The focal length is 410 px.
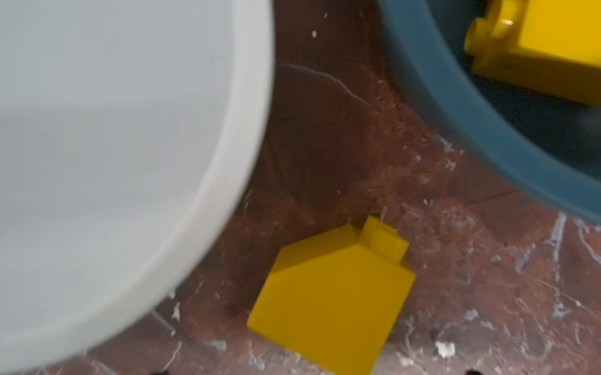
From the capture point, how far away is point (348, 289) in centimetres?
10.0

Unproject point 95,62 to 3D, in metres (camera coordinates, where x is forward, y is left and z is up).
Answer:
(0.127, 0.063, 0.036)

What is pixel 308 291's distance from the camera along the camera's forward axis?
0.101m

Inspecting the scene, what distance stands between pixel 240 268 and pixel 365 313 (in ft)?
0.154

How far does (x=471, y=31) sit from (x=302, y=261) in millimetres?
77

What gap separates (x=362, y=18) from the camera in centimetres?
12.4

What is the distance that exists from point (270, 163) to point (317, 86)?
0.088 feet

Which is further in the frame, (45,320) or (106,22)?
(106,22)

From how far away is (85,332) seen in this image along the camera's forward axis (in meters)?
0.066

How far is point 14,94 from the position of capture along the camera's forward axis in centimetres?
12.9

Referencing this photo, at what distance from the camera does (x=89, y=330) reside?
66 mm

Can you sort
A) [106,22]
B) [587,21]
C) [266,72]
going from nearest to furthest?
1. [266,72]
2. [587,21]
3. [106,22]

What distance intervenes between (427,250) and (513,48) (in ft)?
0.200

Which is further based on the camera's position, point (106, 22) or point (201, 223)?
point (106, 22)

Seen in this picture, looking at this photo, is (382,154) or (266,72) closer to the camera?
(266,72)

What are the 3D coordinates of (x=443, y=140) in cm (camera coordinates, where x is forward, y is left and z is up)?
(12.5, -4.5, 1.4)

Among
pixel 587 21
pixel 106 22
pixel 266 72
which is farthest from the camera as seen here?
pixel 106 22

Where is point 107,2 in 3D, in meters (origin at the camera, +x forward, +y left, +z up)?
(0.125, 0.059, 0.053)

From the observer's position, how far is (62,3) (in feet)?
0.415

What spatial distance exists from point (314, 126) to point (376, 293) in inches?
2.05

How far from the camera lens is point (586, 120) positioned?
0.118 metres

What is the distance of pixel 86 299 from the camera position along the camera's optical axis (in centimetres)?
6.7
